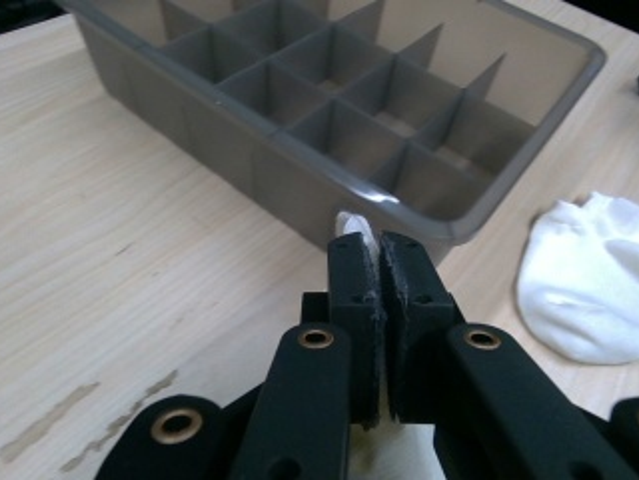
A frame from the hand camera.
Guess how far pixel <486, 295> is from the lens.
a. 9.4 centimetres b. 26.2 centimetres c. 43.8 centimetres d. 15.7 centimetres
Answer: b
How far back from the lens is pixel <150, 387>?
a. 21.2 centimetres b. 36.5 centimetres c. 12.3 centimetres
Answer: a
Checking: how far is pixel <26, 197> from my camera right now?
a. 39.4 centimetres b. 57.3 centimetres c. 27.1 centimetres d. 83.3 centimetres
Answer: c
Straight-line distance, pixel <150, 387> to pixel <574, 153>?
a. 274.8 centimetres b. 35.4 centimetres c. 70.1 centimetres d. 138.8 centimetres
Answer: b
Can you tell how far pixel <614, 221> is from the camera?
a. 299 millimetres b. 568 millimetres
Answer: a
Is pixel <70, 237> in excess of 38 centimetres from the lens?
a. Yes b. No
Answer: b
